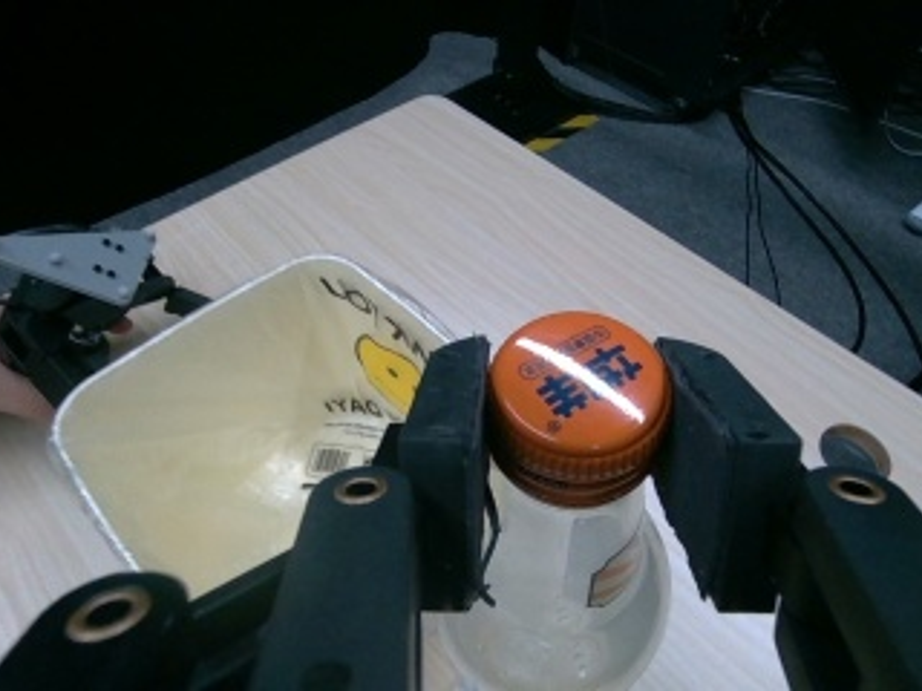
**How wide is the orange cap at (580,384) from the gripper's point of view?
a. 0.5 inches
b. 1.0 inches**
b

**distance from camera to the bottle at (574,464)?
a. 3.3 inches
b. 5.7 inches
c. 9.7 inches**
a

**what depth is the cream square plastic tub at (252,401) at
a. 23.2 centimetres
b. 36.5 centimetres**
b

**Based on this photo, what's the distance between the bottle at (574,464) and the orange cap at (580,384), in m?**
0.012 metres.

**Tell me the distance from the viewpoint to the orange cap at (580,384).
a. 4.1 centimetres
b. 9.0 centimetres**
b

